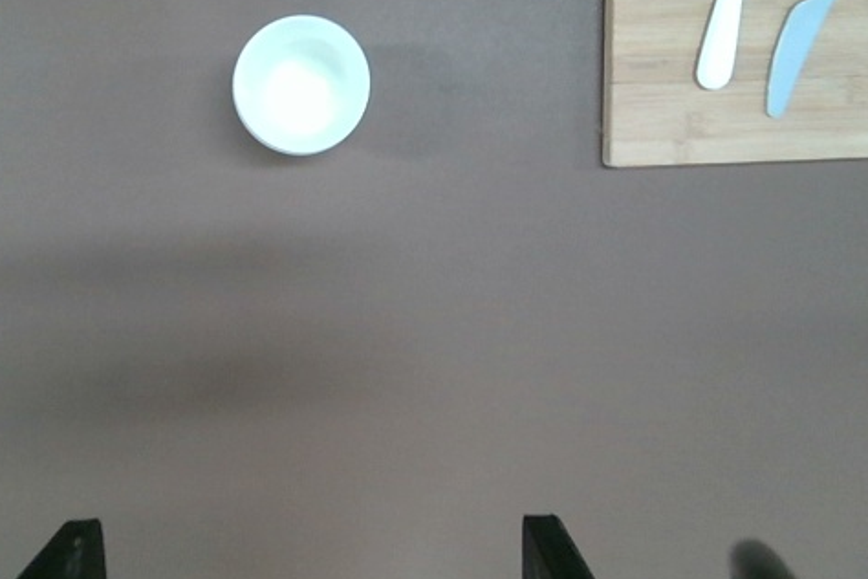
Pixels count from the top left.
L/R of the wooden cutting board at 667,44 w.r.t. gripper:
right
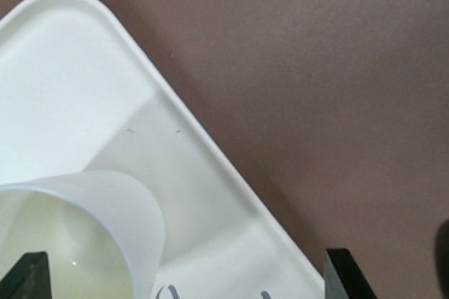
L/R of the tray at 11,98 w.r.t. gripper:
left
